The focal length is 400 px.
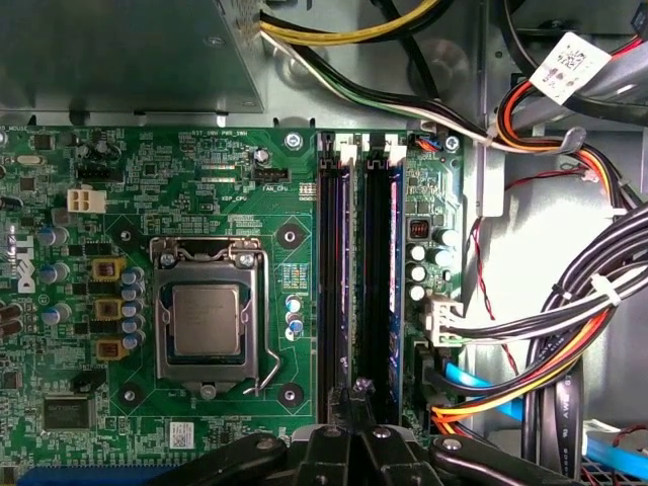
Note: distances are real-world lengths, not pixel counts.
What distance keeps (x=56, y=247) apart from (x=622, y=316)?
0.932ft

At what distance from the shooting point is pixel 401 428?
116 millimetres

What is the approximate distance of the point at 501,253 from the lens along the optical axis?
0.203 m

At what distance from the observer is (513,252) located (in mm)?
203

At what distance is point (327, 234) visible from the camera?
0.182 meters

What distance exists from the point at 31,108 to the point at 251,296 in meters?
0.132

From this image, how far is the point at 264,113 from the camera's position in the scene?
190mm

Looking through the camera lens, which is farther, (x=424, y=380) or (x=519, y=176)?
(x=519, y=176)

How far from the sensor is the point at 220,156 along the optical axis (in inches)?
7.19

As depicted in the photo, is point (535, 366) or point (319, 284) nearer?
point (535, 366)

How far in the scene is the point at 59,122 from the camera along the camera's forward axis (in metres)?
0.186

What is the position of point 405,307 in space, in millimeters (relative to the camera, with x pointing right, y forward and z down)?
(37, 181, 27)

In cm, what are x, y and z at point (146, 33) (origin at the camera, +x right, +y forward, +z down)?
(-4.9, 11.0, -6.0)

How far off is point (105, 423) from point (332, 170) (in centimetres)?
15.9

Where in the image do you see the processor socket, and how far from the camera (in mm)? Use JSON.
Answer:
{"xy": [205, 322], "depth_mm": 181}

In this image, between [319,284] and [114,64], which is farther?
[319,284]

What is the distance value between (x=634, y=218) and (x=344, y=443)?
4.87 inches

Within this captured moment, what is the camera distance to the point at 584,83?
11.2cm

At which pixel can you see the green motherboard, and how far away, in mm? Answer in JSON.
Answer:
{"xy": [153, 172], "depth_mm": 182}

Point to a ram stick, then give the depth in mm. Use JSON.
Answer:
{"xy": [346, 274], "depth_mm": 179}
